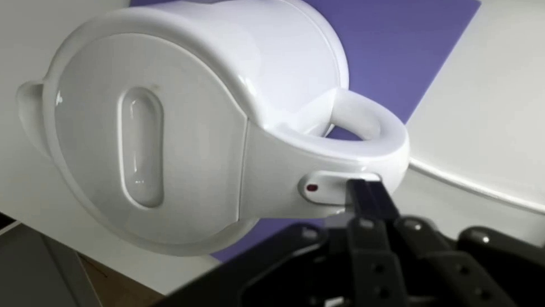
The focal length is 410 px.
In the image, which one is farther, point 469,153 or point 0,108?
point 0,108

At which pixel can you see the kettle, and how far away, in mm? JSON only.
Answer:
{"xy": [187, 126], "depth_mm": 180}

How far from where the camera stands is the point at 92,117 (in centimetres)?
19.6

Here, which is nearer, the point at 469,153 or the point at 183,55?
the point at 183,55

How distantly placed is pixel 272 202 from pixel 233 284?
8.8cm

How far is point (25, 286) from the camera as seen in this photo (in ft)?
4.676

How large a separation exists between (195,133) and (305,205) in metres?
0.058

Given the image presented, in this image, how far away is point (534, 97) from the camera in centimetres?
29.1

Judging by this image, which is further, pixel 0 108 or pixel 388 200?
pixel 0 108

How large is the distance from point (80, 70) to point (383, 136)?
152 mm

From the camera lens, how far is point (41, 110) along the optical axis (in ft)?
0.700

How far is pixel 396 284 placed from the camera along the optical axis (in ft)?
0.295

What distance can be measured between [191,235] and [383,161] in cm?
9.9

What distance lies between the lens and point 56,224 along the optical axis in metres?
0.504

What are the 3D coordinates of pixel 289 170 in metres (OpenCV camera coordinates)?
(0.008, 0.007, 0.177)

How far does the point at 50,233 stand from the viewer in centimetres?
51.3

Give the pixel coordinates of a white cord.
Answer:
[492, 195]

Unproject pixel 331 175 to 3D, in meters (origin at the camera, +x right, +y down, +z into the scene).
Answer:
(0.025, 0.009, 0.175)

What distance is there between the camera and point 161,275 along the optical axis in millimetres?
479

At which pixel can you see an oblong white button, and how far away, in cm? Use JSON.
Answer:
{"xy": [329, 190], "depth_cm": 17.7}
